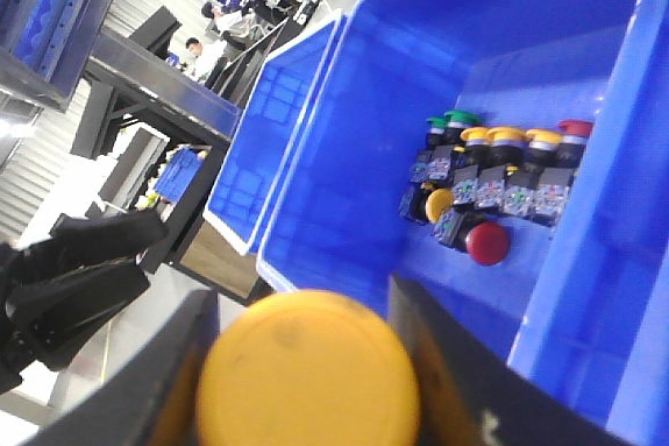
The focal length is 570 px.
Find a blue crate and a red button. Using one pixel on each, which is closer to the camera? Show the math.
Blue crate: pixel (248, 183), depth ≈ 110.9 cm
Red button: pixel (486, 242), depth ≈ 50.1 cm
Compare the depths: 50.1 < 110.9
Closer: red button
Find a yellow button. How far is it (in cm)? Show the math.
Location: (308, 381)
Edge pixels: (201, 377), (414, 377)
Size in pixels = 414 - 201 = 213 px
Real size ≈ 3.4 cm
Depth = focal length * real size / size in pixels = 570 * 3.4 / 213 = 9.1 cm
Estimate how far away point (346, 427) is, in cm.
8.7
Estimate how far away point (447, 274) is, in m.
0.570
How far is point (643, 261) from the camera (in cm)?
24.1
